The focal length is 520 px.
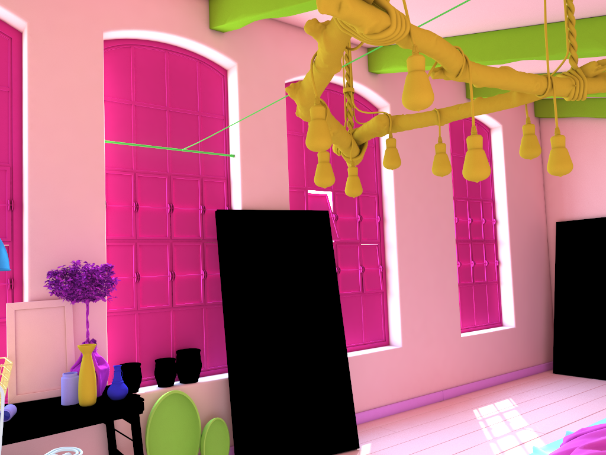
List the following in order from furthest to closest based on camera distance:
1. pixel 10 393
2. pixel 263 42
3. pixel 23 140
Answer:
pixel 263 42
pixel 23 140
pixel 10 393

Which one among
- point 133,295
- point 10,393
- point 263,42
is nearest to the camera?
point 10,393

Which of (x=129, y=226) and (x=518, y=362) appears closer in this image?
(x=129, y=226)

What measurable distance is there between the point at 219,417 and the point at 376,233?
2.77 m

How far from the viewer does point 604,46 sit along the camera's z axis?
13.0 ft

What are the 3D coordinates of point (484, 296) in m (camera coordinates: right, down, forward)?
(2.55, 0.88, 7.37)

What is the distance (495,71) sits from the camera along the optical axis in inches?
83.8

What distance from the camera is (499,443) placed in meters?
4.74

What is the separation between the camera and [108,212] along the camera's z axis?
4.33 metres

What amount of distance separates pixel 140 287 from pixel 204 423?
128 cm

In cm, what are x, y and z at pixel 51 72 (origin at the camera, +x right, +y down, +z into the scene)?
(-189, -121, 394)

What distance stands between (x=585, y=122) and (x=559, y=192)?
1.06 metres

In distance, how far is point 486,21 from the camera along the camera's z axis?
14.7 ft

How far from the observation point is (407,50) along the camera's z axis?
5525 mm

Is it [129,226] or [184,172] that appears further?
[184,172]

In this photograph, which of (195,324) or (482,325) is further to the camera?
(482,325)

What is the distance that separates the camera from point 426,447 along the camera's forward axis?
15.5 feet

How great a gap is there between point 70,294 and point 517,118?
6.73 metres

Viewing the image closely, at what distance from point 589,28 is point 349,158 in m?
2.39

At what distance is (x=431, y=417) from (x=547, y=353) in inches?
125

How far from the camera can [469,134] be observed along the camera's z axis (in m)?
7.45

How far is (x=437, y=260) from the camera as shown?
646cm

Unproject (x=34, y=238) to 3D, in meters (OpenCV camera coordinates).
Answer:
(-1.94, 0.04, 3.79)
